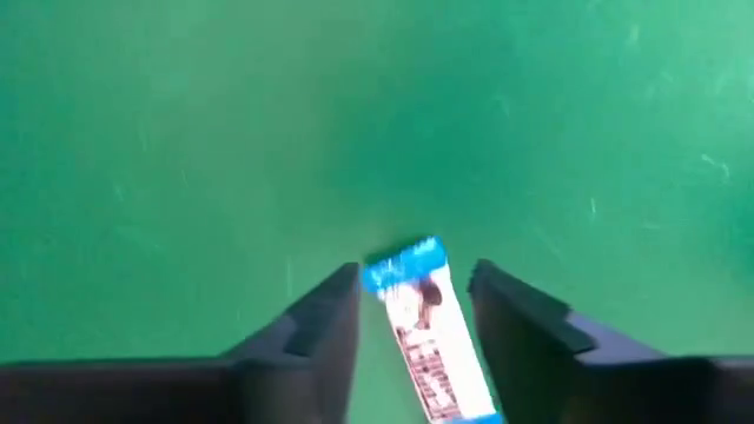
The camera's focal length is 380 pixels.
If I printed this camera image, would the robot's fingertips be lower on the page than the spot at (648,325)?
No.
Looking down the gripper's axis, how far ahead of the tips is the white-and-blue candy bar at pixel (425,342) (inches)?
1.4 in.
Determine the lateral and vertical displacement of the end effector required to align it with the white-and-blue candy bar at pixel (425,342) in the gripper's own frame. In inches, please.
Right 0.3 in, then down 2.1 in.
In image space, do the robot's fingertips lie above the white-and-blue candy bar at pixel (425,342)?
Yes.
